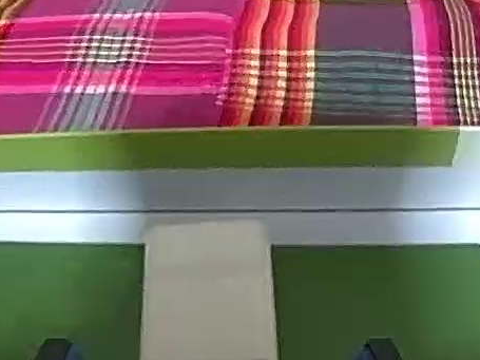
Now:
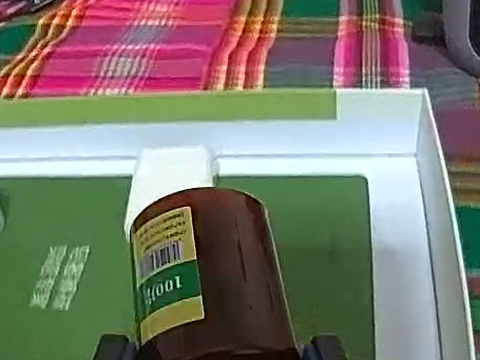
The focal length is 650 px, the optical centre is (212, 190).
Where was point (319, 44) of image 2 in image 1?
[382, 13]
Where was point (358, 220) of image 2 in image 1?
out of view
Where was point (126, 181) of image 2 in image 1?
[133, 254]
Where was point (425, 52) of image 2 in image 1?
out of view
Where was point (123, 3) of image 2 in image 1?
out of view
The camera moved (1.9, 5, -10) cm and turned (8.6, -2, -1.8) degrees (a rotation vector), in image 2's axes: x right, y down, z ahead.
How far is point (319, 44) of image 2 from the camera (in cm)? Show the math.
Match in image 1: (382, 13)
Lens distortion: too large to triangulate
Depth by eye ≈ 34.9 cm
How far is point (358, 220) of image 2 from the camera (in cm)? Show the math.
Match in image 1: out of view, so can't triangulate
Depth by eye ≈ 24.9 cm
